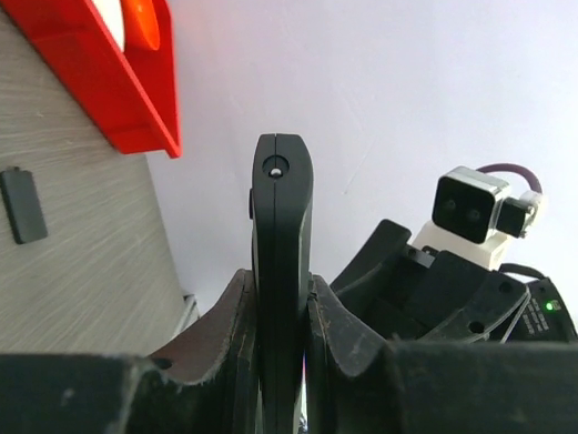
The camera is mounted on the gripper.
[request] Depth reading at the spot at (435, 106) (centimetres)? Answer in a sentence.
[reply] The camera sees the spot at (435, 106) at a depth of 73.4 centimetres.
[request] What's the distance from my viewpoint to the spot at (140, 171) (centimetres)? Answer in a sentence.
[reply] The spot at (140, 171) lies at roughly 64.3 centimetres from the camera.
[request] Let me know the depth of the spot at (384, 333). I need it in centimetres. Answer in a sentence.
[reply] By my estimate, the spot at (384, 333) is 27.6 centimetres from the camera.
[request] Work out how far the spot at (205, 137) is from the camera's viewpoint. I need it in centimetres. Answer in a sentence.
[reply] The distance from the camera to the spot at (205, 137) comes out to 73.5 centimetres.
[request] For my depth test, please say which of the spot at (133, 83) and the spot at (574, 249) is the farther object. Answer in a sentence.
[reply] Of the spot at (133, 83) and the spot at (574, 249), the one sitting further away is the spot at (574, 249).
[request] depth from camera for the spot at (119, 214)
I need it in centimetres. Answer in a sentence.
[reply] The distance between the lens and the spot at (119, 214) is 53.7 centimetres.
